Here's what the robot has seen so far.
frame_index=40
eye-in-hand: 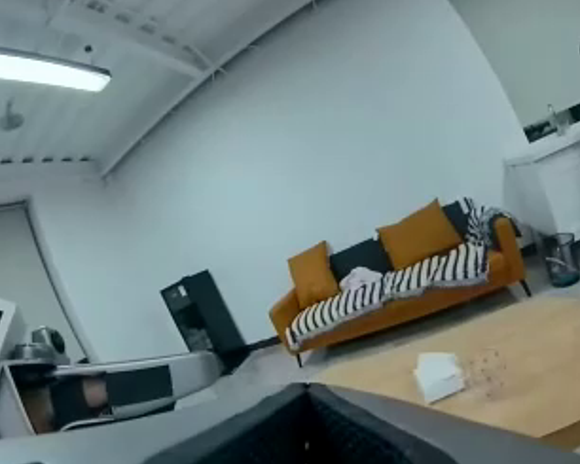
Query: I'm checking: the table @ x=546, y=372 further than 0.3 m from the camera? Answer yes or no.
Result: Yes
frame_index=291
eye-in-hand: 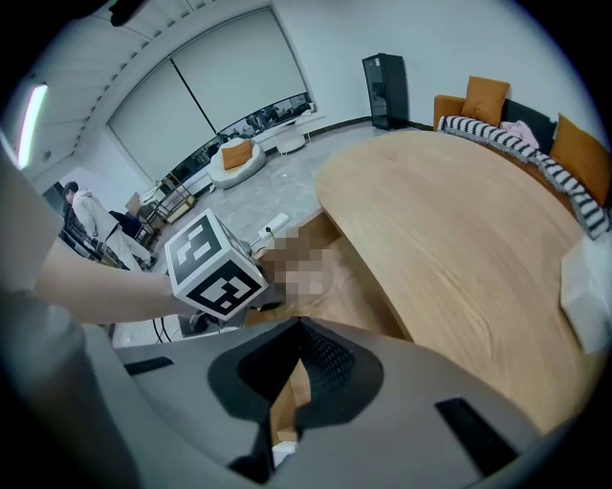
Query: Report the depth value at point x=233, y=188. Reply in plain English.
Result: The depth of point x=233, y=188 is 1.85 m.
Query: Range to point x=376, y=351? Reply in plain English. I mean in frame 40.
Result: From where the picture was taken, point x=376, y=351 is about 1.78 m away.
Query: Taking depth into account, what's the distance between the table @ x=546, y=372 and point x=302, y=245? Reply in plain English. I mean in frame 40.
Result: Going straight from the table @ x=546, y=372 to point x=302, y=245 covers 2.15 m.
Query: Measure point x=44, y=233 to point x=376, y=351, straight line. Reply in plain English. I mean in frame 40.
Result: The segment joining point x=44, y=233 and point x=376, y=351 has a length of 3.22 m.
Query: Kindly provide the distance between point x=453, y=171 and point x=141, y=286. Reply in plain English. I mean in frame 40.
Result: Measured point to point, point x=453, y=171 and point x=141, y=286 are 3.40 m apart.
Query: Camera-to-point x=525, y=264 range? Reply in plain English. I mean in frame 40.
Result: The range from the camera to point x=525, y=264 is 1.76 m.
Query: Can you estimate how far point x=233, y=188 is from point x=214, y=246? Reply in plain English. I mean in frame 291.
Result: Point x=214, y=246 and point x=233, y=188 are 2.13 m apart.
